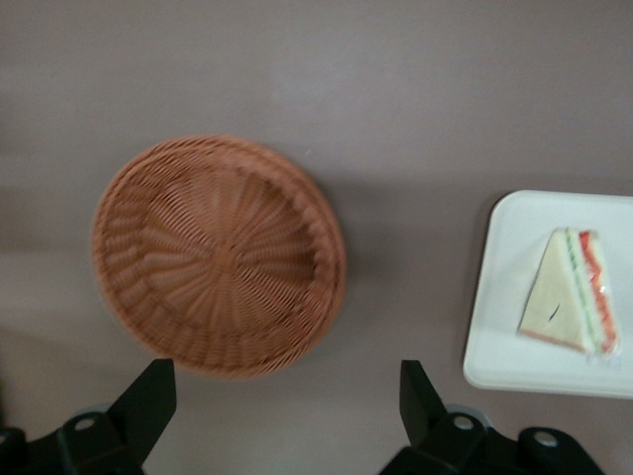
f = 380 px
The spot at (520, 124) and the spot at (504, 403): distance?
a: 823 millimetres
b: 1805 millimetres
c: 3958 millimetres
d: 375 millimetres
-> d
Depth reading at the spot at (407, 378)?
a: 132 millimetres
b: 232 millimetres
-> a
How long would a straight line from the spot at (482, 18) to the spot at (310, 344) be?
a: 813 millimetres
b: 407 millimetres
-> b
Quick one: the spot at (504, 403) or the spot at (520, 124), which is farther out from the camera?
a: the spot at (504, 403)
b: the spot at (520, 124)
-> a
At what distance from the camera does the spot at (310, 344) appear?
a: 458 millimetres
b: 296 millimetres
-> a
Please give distance of the spot at (407, 378) from the spot at (30, 88).
a: 534 millimetres
b: 169 millimetres
c: 300 millimetres
d: 950 millimetres
-> a
Depth to the spot at (574, 165), please.
a: 440 millimetres
b: 763 millimetres
-> a
